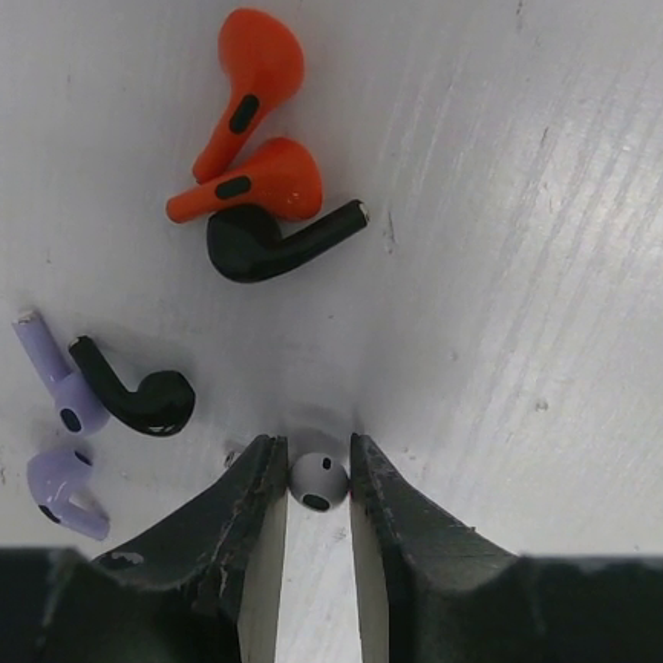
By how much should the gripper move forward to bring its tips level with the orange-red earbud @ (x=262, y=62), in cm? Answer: 2.6 cm.
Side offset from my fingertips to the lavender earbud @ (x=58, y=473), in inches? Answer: Close to 2.7 in to the left.
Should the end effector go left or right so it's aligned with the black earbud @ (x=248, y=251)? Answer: I'm going with left.
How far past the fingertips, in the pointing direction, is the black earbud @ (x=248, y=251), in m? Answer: 0.014 m.
